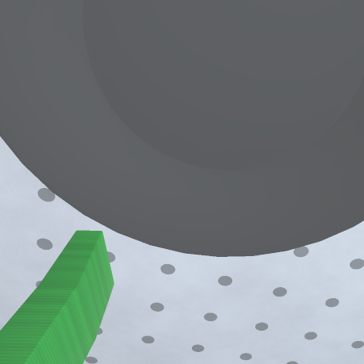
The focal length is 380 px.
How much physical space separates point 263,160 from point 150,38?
0.313 feet

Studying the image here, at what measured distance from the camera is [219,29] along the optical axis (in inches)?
7.62

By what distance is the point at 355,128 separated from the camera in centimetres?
20.9

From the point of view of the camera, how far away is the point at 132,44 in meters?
0.203

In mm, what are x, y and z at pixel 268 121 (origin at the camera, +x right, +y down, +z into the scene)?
(50, -35, 217)

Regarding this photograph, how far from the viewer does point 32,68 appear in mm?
208

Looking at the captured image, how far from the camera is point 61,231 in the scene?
28.7 cm

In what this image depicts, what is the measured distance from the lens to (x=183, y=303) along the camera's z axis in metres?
0.318

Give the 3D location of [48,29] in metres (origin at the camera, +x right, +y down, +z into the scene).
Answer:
(-0.066, -0.076, 0.200)

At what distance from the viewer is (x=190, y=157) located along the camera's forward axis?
23.6 cm

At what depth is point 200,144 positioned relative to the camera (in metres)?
0.231

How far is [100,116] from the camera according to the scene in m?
0.226

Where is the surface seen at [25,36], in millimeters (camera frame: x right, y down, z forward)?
(-76, -72, 200)
